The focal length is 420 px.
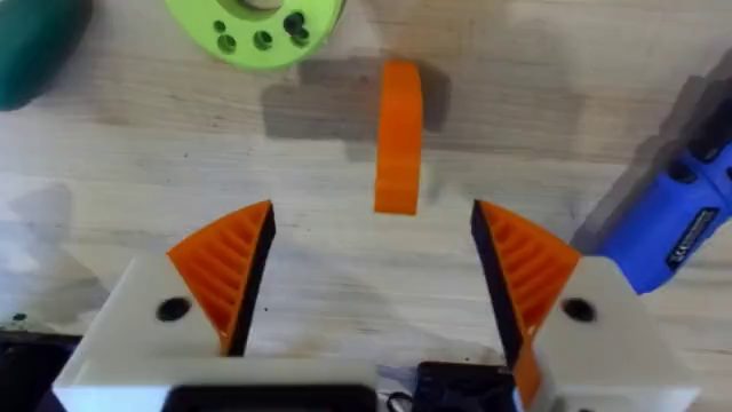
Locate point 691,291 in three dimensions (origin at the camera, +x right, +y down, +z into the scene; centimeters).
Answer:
(26.2, 7.5, 34.2)

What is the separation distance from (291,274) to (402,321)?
111mm

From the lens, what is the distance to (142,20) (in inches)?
8.92

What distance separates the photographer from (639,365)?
92 millimetres

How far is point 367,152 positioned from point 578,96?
0.424 feet

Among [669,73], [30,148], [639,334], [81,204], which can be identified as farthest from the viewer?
[81,204]

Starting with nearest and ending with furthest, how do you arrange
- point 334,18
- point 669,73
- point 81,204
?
point 334,18
point 669,73
point 81,204

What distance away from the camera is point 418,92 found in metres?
0.203

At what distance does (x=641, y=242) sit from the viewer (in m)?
0.263

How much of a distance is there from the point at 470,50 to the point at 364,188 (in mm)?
112

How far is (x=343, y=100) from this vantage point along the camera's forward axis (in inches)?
9.86

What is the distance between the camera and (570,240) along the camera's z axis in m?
0.314

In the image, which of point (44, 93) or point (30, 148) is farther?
point (30, 148)

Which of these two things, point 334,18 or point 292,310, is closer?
point 334,18

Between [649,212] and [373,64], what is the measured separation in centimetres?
19.1

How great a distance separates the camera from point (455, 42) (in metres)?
0.227

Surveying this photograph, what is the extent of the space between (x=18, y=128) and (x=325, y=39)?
0.213 meters

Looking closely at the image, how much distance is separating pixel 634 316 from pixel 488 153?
17.4 cm

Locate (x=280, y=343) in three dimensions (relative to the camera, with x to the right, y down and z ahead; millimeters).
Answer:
(-89, 142, 411)

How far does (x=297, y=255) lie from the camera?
0.334 meters

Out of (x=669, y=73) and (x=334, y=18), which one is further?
(x=669, y=73)

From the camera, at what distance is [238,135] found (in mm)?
268

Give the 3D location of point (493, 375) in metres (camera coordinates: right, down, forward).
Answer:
(0.121, 0.174, 0.413)
